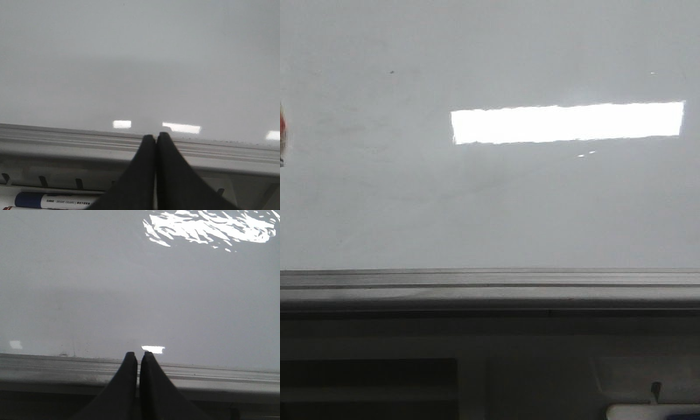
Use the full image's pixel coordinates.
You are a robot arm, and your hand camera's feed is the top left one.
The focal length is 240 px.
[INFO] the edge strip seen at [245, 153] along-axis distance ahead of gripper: 4 cm
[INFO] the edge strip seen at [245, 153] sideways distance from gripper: right by 6 cm
